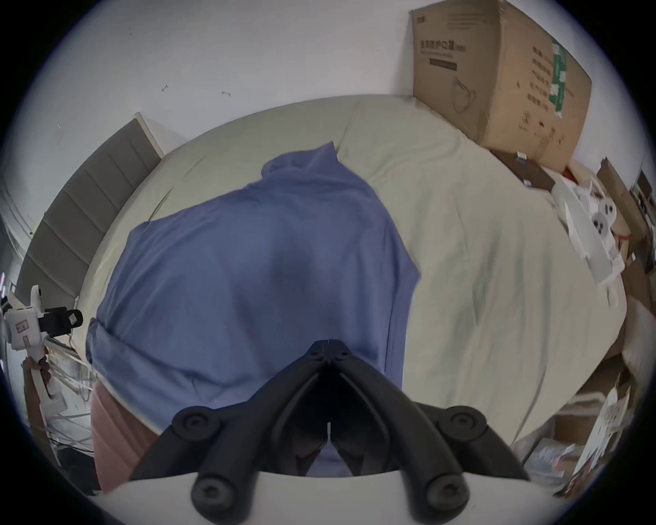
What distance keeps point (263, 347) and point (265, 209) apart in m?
0.199

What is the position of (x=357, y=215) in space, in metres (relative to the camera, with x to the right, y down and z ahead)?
(0.038, -0.061, 0.246)

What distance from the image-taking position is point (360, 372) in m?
0.071

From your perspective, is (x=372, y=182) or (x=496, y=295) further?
(x=372, y=182)

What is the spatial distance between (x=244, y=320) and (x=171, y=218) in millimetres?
340

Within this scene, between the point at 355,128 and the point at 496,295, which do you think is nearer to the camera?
the point at 496,295

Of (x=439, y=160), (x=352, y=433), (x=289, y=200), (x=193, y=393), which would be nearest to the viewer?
(x=352, y=433)

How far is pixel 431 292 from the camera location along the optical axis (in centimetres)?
19.3

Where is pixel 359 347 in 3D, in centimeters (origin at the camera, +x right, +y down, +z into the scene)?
(3.0, 7.8, 16.6)

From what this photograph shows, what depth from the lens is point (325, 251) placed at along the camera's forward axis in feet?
0.751

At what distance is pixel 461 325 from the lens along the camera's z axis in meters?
0.168

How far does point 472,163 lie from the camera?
12.24 inches

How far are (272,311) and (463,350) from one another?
20.8 centimetres

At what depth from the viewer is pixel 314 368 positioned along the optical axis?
7.7 centimetres

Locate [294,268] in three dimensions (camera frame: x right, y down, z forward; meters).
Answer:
(-0.039, 0.007, 0.223)

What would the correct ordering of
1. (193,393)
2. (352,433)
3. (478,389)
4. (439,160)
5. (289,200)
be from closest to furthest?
(352,433)
(478,389)
(193,393)
(289,200)
(439,160)

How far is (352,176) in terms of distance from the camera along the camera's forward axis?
299mm

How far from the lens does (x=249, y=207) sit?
289 mm

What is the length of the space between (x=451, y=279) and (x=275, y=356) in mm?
212

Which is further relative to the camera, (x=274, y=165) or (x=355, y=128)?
(x=355, y=128)

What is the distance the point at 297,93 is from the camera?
69.1 cm

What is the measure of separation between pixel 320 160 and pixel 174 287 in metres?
0.334

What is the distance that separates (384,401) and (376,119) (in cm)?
63.6
